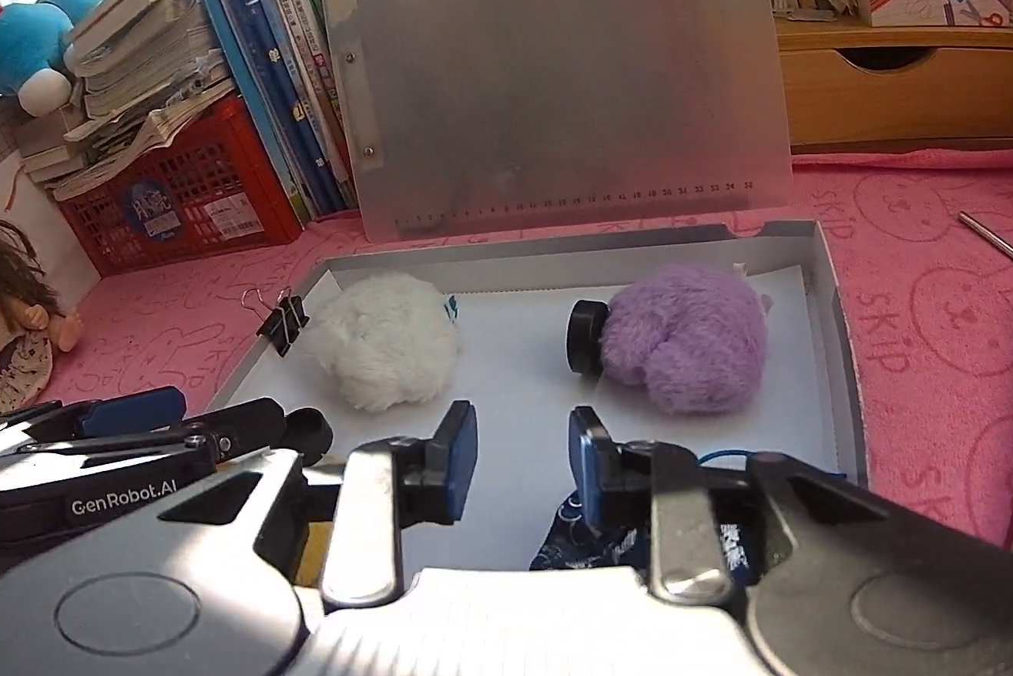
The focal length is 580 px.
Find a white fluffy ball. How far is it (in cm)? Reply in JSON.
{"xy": [387, 335], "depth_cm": 27.3}
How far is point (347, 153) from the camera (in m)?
0.464
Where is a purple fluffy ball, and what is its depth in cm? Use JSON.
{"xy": [682, 332], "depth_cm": 22.8}
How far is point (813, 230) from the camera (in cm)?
25.7
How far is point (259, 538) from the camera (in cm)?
6.2
